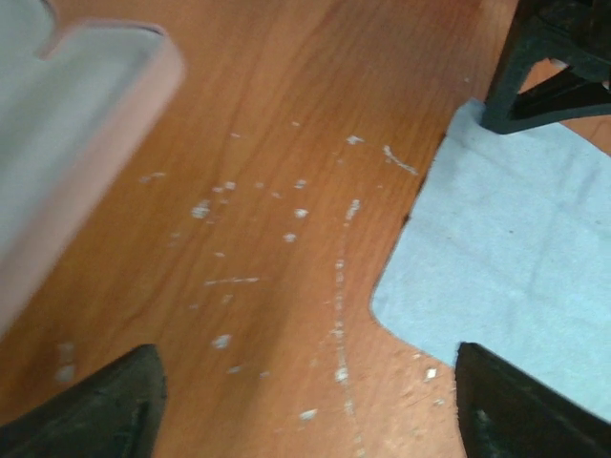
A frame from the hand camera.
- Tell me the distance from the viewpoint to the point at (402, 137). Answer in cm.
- The point at (402, 137) sits about 18.5cm away.
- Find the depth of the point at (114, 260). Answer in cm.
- Depth: 15.2cm.
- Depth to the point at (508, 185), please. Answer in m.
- 0.189m, roughly.
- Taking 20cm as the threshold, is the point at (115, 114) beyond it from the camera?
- No
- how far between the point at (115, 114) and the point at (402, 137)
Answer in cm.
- Around 12.9cm, point to point.
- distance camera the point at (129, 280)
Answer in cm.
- 15.1cm from the camera.
